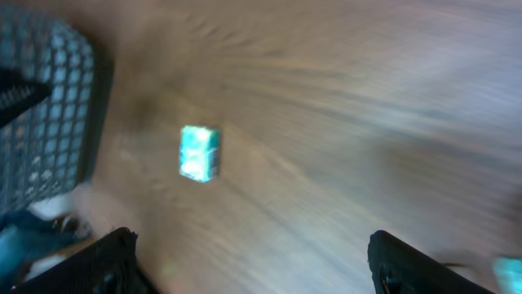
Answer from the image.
- How much jaw opening does the teal packet at 200,137 require?
- 0.058 m
- Where along the depth axis is the teal packet at 200,137, counting from the camera?
- 0.372 m
